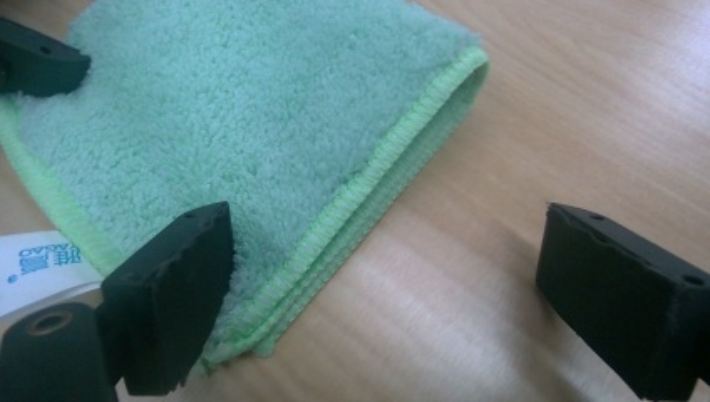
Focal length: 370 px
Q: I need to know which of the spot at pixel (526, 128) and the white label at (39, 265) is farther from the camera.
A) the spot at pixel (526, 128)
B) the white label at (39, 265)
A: A) the spot at pixel (526, 128)
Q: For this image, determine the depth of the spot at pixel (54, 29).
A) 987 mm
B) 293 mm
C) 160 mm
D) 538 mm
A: C) 160 mm
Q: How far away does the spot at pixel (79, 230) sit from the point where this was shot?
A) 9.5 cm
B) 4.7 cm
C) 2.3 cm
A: A) 9.5 cm
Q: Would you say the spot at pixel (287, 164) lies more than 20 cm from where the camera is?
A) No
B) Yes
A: A) No
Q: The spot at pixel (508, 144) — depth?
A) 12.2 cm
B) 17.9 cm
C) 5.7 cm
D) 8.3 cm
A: A) 12.2 cm
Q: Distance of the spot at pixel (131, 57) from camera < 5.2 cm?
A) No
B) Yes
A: A) No
